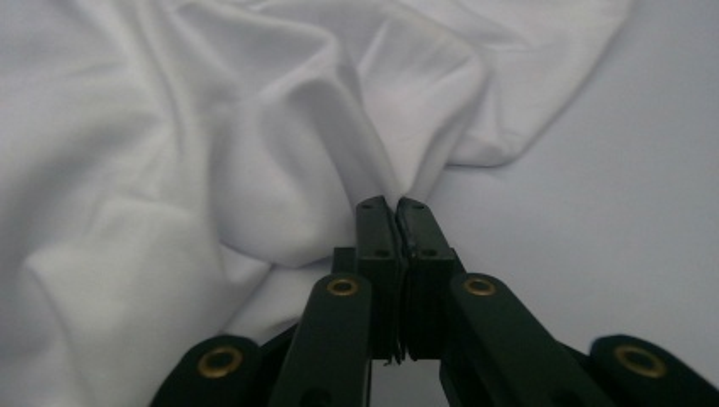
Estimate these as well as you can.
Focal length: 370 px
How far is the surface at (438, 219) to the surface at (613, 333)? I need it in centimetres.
6.4 centimetres

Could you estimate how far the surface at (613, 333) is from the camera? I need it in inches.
4.5 inches

